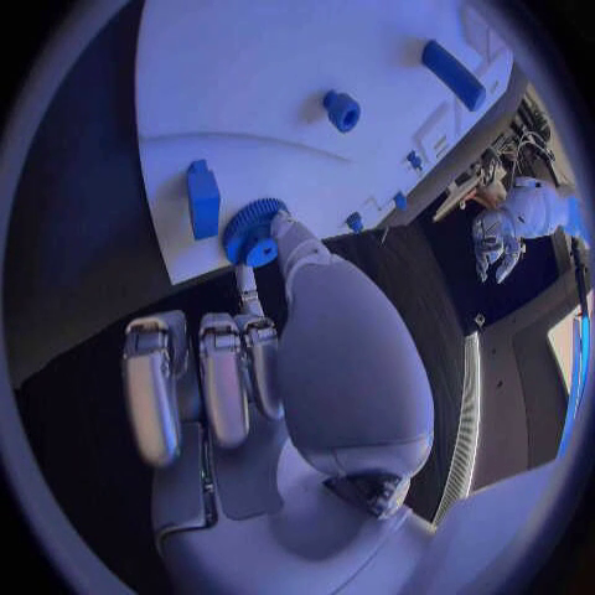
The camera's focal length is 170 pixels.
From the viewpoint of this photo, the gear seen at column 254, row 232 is 12.1 cm away.
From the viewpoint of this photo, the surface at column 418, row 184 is 24.7 cm away.
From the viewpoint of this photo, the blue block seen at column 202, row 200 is 5.5 cm away.
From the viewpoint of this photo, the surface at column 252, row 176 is 9.0 cm away.
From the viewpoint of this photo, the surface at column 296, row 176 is 11.0 cm away.
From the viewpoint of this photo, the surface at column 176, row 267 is 11.3 cm away.
